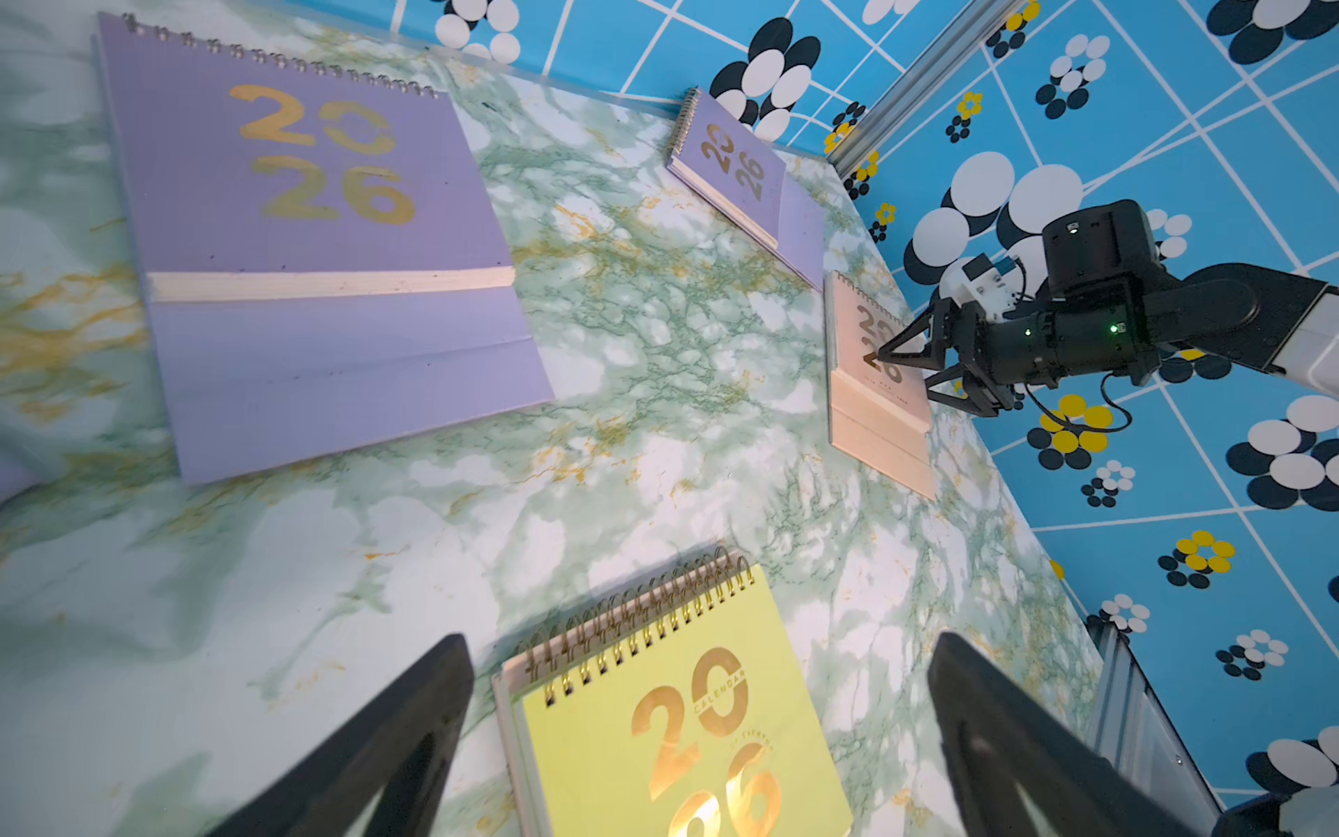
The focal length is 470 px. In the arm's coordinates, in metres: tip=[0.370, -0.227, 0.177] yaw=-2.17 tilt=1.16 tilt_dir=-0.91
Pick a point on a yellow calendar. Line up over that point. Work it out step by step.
Yellow calendar: pixel (662, 730)
Where the gripper would land: (481, 697)
Error right in the picture: about 0.078 m
Error up in the picture: about -0.012 m
Picture right, in the arm's axes = (cos(yaw), sin(yaw)) = (cos(-2.17), sin(-2.17)) = (-0.564, -0.826)
Picture up, in the arm's axes = (-sin(yaw), cos(yaw)) = (0.826, -0.564)
Move = error right * picture right + error up * picture up = 0.078 * (-0.564, -0.826) + (-0.012) * (0.826, -0.564) = (-0.054, -0.058) m
New position = tip + move = (0.370, -0.227) + (-0.054, -0.058) = (0.316, -0.285) m
Distance to move = sqrt((-0.054)^2 + (-0.058)^2) = 0.079 m
Lined up before the move (within 0.02 m)? 0.079 >= 0.02, so no
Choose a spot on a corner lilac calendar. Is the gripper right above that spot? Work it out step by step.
Corner lilac calendar: pixel (304, 178)
Where the gripper would land: (481, 697)
Error right in the picture: about -0.142 m
Error up in the picture: about 0.203 m
Picture right, in the arm's axes = (cos(yaw), sin(yaw)) = (cos(-2.17), sin(-2.17)) = (-0.564, -0.826)
Picture up, in the arm's axes = (-sin(yaw), cos(yaw)) = (0.826, -0.564)
Move = error right * picture right + error up * picture up = -0.142 * (-0.564, -0.826) + 0.203 * (0.826, -0.564) = (0.248, 0.003) m
New position = tip + move = (0.370, -0.227) + (0.248, 0.003) = (0.618, -0.224) m
Distance to move = sqrt(0.248^2 + 0.003^2) = 0.248 m
Lined up (within 0.02 m)? 0.248 >= 0.02, so no
